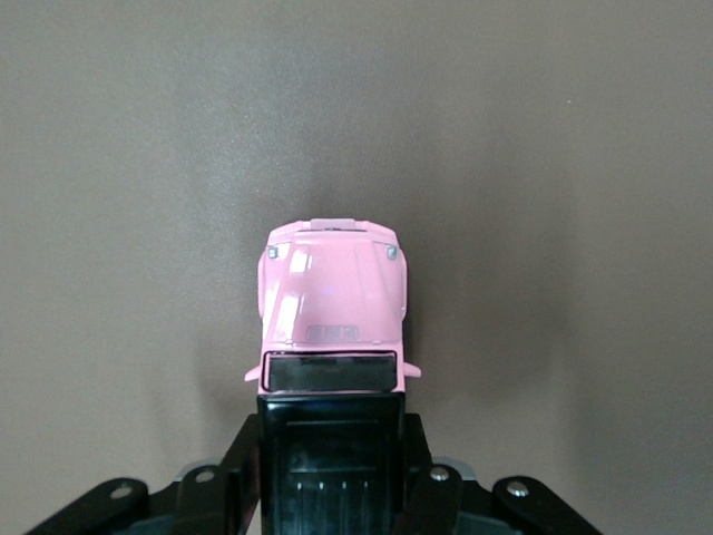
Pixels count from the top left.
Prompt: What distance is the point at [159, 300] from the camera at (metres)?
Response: about 0.164 metres

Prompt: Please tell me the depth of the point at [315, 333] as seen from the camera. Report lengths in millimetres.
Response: about 139 millimetres

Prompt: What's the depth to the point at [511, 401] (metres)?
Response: about 0.175 metres

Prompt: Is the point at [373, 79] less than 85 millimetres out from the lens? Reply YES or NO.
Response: NO

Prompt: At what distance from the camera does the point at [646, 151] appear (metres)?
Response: about 0.168 metres

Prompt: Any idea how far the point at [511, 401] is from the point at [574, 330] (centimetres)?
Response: about 3.8 centimetres

